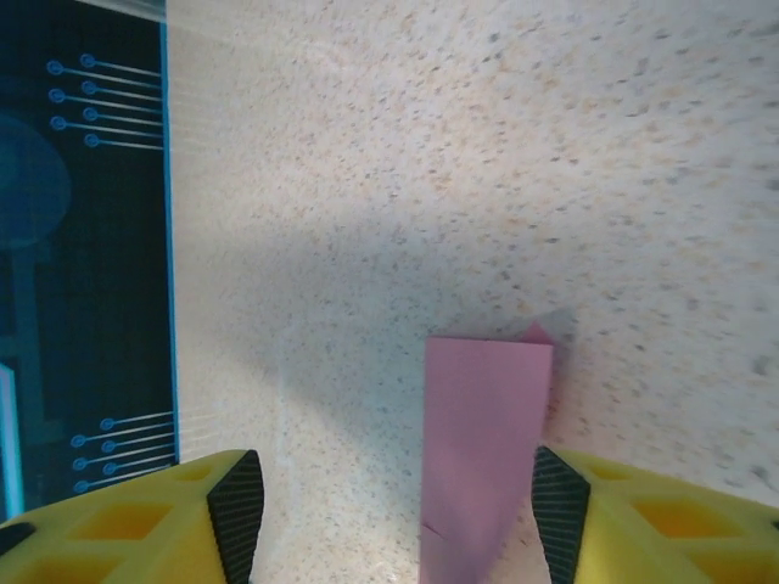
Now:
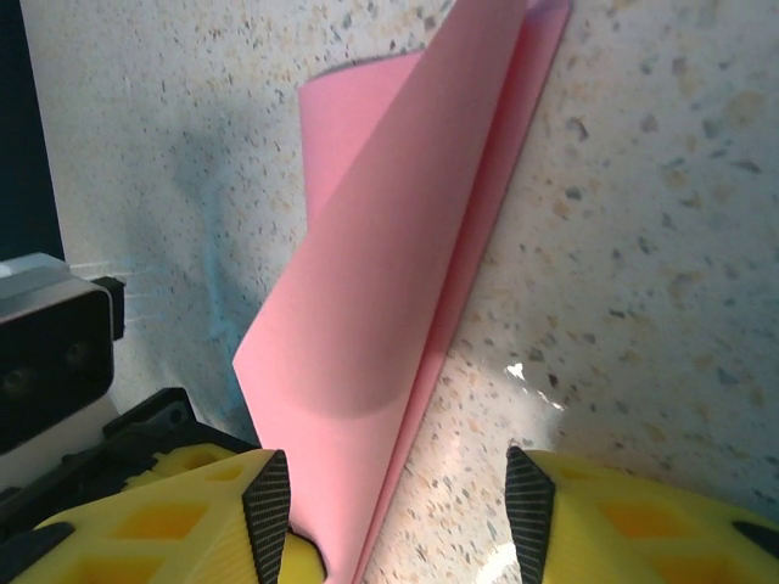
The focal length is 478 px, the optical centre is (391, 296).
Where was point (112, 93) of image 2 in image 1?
[248, 308]
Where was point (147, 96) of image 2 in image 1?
[277, 318]
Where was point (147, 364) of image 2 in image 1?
hidden
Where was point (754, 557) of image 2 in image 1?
on the gripper
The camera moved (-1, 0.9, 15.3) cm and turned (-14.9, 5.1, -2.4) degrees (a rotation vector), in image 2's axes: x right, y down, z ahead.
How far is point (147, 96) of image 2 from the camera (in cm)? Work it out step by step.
In image 1: (277, 318)
Lens distortion: small
Corrected for the turn = (277, 318) rotated by (14.9, -5.1, 2.4) degrees = (229, 185)
Shift in y = 185 − 96 = 89 px
Pixels from centre = 185 − 296 = -111 px
Depth = (focal length × move down − pixels from centre × move ahead) ÷ shift = (478 × 0.9 − (-111) × 15.3) ÷ 89 = (430.2 − (-1698.3)) ÷ 89 = 2128.5 ÷ 89 = 23.9 cm
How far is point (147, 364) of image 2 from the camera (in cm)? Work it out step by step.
In image 1: hidden, so can't triangulate
Depth by eye ≈ 34.0 cm
